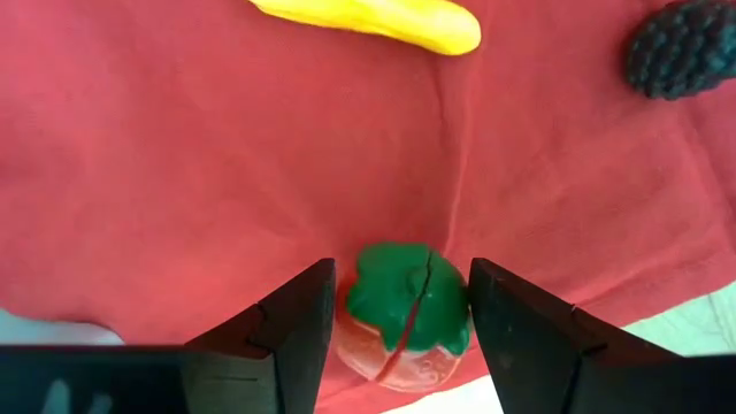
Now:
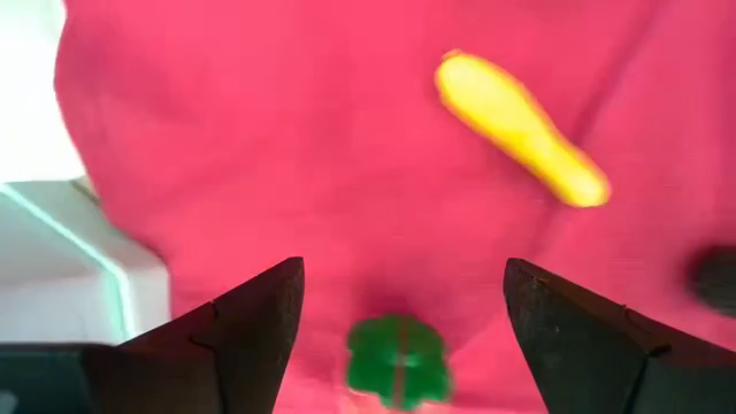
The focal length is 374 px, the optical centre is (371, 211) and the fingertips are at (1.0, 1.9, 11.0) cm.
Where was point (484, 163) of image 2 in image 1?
[335, 57]
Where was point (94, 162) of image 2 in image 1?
out of view
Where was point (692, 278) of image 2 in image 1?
[624, 68]
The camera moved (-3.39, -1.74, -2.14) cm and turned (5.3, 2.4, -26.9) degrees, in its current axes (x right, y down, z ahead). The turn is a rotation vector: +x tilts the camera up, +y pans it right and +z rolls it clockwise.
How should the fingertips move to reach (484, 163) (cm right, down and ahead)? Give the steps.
Same point in image 1: (335, 57)
Lens distortion: small
Without the rotation = (335, 57) rotated by (-5.3, -2.4, 26.9) degrees = (385, 92)
Parallax in x = 385 − 484 = -99 px
Pixels from centre = 385 − 371 = 14 px
Depth = (focal length × move right − pixels from centre × move ahead) ÷ parallax = (374 × (-3.39) − 14 × (-2.14)) ÷ (-99) = (-1267.86 − (-29.96)) ÷ (-99) = -1237.9 ÷ (-99) = 12.5 cm
Right of the camera = (x − centre x) × depth ÷ focal length = (484 − 371) × 12.5 ÷ 374 = 3.8 cm
Down from the camera = (y − centre y) × depth ÷ focal length = (163 − 211) × 12.5 ÷ 374 = -1.6 cm
Offset = (right, down, depth) − fingertips = (3.8, -1.6, 12.5) − (1.0, 1.9, 11.0) = (2.8, -3.5, 1.5) cm
Would closing now pinch that exact spot? no
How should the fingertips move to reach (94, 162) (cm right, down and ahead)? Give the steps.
Same point in image 1: out of view, so can't triangulate
Estimated depth ≈ 14.5 cm
Right of the camera ≈ -10.9 cm
Down from the camera ≈ -1.9 cm
Offset = (right, down, depth) − fingertips = (-10.9, -1.9, 14.5) − (1.0, 1.9, 11.0) = (-11.9, -3.8, 3.5) cm
Would closing now pinch that exact spot? no
